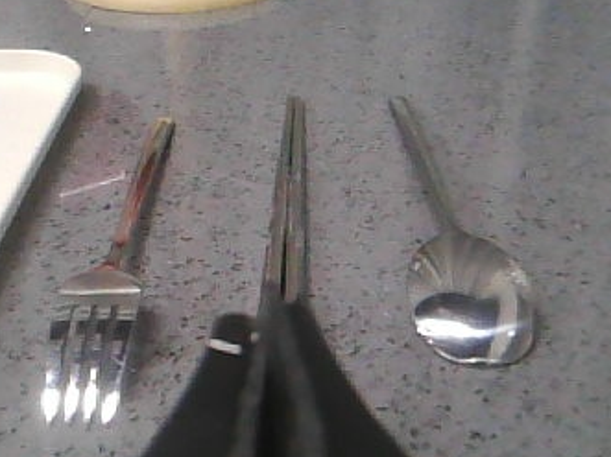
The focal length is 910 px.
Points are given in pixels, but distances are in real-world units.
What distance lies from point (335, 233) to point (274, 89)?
133mm

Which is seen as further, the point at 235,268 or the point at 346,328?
the point at 235,268

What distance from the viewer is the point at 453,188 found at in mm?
343

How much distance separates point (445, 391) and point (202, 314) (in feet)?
0.244

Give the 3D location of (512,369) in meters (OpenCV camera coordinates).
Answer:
(0.056, 0.038, 0.256)

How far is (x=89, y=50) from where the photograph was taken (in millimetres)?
468

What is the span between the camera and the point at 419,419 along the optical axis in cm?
23.8

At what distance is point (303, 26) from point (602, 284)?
10.47 inches

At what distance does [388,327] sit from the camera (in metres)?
0.271

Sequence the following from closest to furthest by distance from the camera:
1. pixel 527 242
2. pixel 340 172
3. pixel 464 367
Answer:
pixel 464 367 < pixel 527 242 < pixel 340 172

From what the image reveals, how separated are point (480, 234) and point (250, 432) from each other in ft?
0.781

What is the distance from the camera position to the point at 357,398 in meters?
0.093

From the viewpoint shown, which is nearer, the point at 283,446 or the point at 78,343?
the point at 283,446

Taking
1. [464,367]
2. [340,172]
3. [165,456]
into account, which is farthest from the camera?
[340,172]

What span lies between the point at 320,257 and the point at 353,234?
0.70 inches

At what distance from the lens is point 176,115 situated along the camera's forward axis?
1.302 ft

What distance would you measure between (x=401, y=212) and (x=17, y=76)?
8.19 inches

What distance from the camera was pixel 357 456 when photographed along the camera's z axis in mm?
82

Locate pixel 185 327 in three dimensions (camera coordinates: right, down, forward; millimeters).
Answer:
(-35, 29, 269)

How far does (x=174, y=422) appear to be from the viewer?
8.8cm

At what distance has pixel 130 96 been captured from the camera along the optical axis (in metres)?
0.415

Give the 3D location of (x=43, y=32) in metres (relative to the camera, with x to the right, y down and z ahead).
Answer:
(-0.147, -0.109, 0.494)

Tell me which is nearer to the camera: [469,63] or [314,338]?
[314,338]
